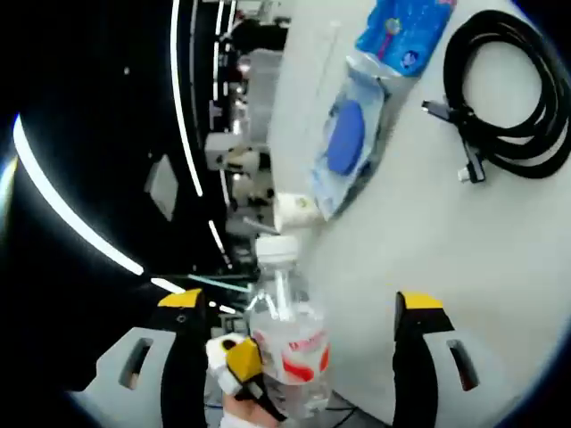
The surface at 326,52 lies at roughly 10.2 inches from the camera.
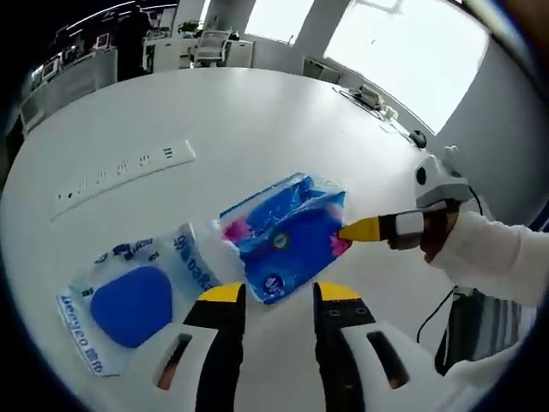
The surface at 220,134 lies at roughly 12.1 inches from the camera.
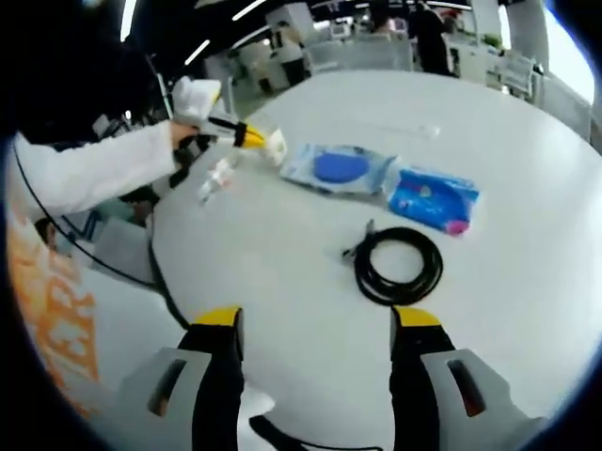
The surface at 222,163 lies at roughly 17.0 inches from the camera.
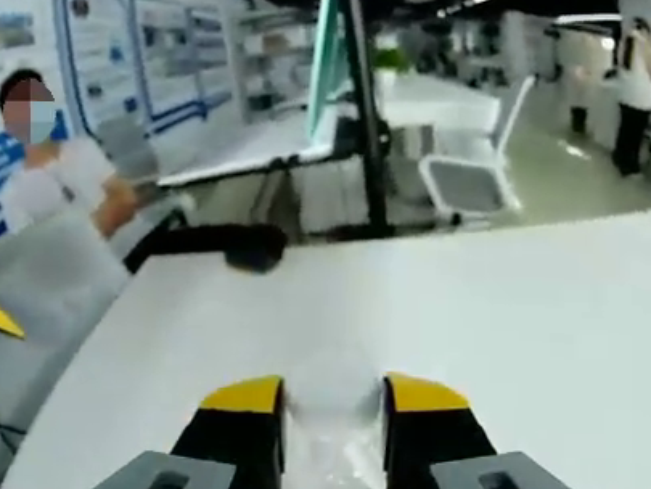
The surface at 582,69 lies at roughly 111.7 inches from the camera.
